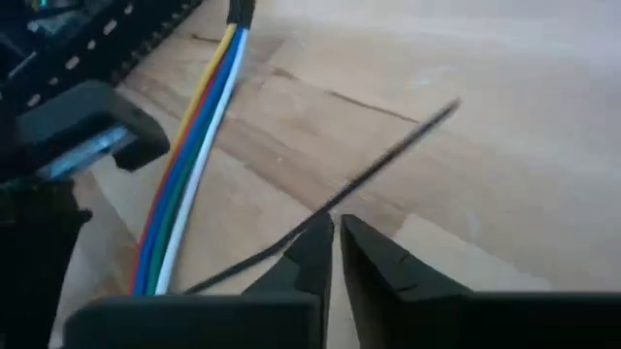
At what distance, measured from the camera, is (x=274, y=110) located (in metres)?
0.184

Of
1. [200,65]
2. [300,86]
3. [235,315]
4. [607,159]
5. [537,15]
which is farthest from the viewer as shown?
[200,65]

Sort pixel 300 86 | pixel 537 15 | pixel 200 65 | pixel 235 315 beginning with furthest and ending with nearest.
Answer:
pixel 200 65, pixel 300 86, pixel 537 15, pixel 235 315

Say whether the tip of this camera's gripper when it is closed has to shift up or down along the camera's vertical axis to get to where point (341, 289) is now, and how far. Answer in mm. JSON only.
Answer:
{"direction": "down", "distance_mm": 24}

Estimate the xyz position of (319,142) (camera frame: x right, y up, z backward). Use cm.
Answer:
(0.5, 1.6, -15.7)

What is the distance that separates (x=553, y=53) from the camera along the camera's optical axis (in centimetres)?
12.7

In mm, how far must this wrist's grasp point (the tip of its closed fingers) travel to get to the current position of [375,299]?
38

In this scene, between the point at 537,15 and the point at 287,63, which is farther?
the point at 287,63

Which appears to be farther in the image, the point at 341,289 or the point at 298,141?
the point at 298,141

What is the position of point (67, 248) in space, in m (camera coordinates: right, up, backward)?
(-0.127, -0.038, -0.162)

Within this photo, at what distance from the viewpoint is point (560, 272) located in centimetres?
9.2

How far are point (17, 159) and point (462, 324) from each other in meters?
0.156

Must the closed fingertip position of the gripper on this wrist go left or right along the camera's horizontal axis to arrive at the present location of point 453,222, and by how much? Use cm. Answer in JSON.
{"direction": "right", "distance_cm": 4.1}

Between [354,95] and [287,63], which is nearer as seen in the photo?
[354,95]

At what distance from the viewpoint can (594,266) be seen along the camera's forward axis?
89 mm

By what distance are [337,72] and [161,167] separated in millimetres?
125

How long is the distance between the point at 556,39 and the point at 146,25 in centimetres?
31.3

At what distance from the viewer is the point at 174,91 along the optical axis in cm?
24.5

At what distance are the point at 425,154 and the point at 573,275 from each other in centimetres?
6.2

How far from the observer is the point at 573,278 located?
90mm

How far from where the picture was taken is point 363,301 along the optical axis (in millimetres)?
82

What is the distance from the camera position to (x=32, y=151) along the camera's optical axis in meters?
0.119

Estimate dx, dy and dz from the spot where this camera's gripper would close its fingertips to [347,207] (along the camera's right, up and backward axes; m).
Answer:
(0.006, 0.005, -0.023)

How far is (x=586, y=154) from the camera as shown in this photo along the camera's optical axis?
4.10 inches

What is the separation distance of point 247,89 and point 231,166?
0.195ft

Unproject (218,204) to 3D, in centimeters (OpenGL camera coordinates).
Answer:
(-4.7, -1.5, -16.4)
